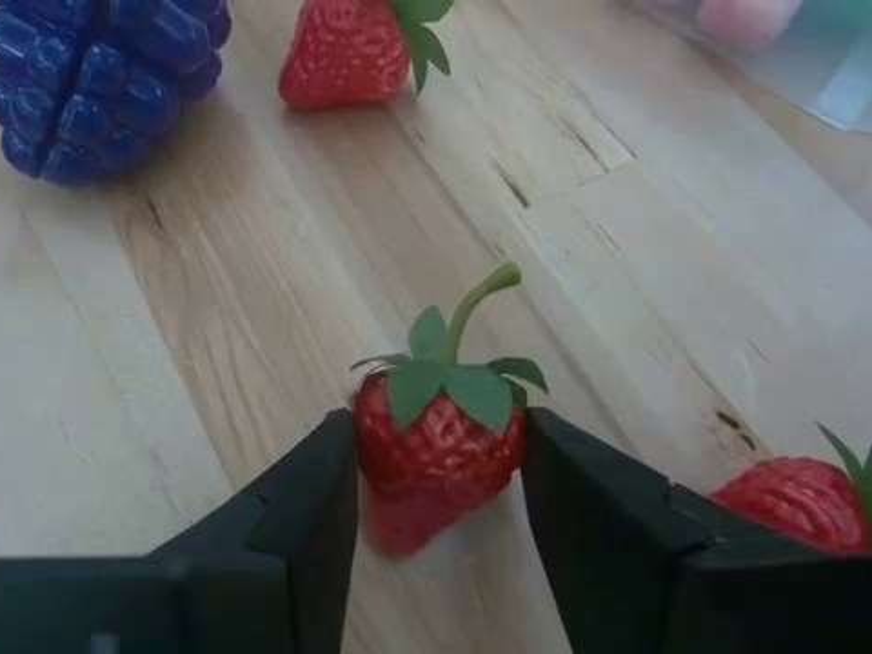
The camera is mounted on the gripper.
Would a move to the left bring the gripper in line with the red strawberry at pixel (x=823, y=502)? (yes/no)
no
